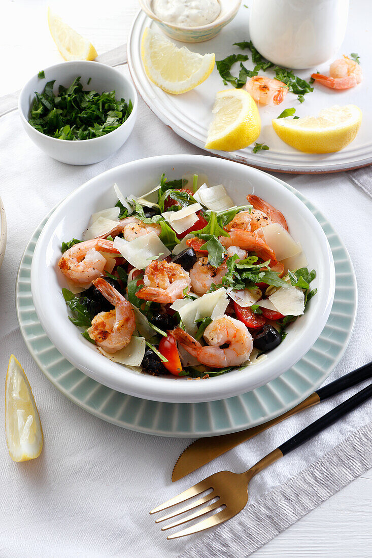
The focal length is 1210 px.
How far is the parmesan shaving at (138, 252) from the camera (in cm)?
118.0
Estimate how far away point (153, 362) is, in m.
1.146
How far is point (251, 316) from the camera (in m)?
1.168
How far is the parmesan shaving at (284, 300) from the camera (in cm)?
116.4
